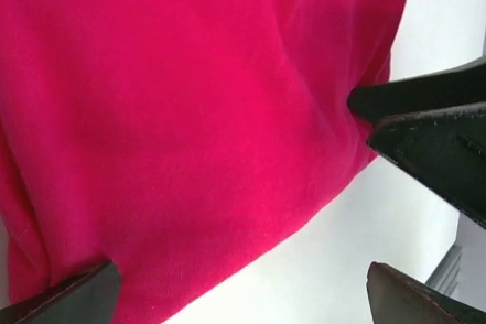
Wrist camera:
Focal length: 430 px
Q1. Is the cloth @ column 158, row 127 sitting left or right of the fingertips?
A: right
B: left
A1. B

Q2. Distance the end effector must still advance to draw level with the cloth @ column 158, row 127?
A: 35 millimeters
B: 17 millimeters
A2. A

